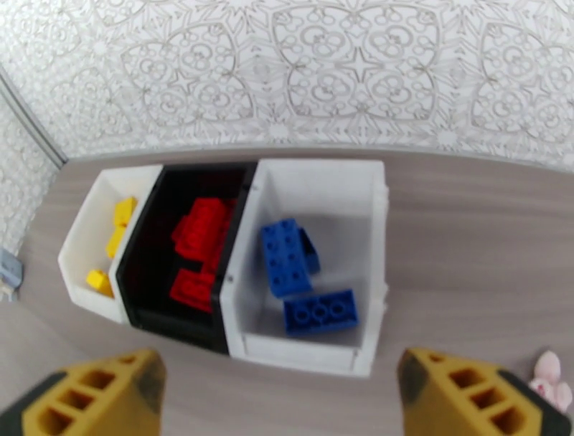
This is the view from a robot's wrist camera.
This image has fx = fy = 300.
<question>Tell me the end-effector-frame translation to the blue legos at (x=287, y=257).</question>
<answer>right by 0.1 cm, then down by 5.5 cm, then forward by 14.6 cm</answer>
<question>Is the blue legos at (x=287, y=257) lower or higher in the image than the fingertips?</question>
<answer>higher</answer>
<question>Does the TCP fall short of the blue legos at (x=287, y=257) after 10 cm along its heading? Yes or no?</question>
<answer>yes</answer>
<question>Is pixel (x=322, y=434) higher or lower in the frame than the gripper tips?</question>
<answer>lower</answer>
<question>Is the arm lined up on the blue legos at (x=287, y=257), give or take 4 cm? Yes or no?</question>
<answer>no</answer>
